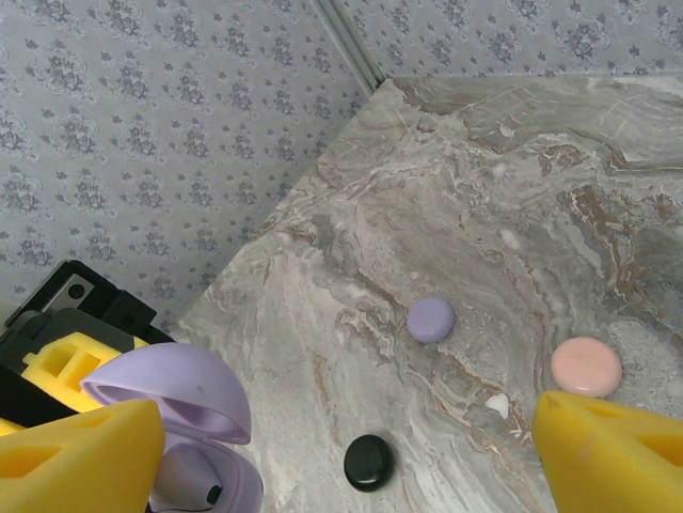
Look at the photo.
**Question:** Jaw opening for the black blob near (368,460), in cm? Round it.
**Answer:** 5

